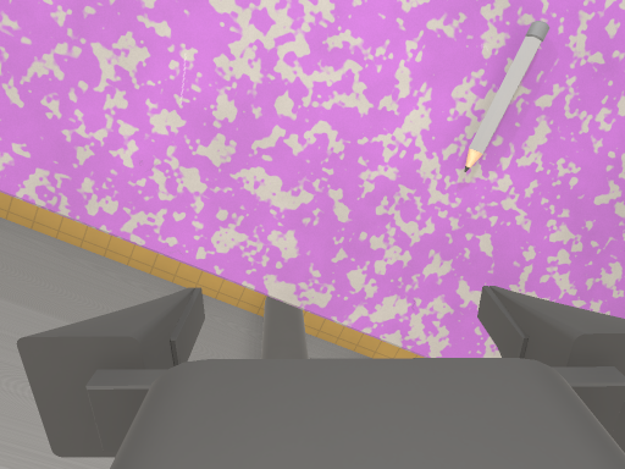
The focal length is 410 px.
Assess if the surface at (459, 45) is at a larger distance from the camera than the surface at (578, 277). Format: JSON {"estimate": false}
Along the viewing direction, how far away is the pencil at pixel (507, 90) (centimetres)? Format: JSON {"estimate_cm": 22.7}
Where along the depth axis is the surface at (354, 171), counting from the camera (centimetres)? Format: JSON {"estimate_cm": 24.2}
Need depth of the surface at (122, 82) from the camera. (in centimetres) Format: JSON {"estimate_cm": 21.9}
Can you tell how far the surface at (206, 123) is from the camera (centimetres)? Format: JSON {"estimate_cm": 22.8}
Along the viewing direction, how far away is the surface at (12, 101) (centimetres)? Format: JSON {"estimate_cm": 21.7}
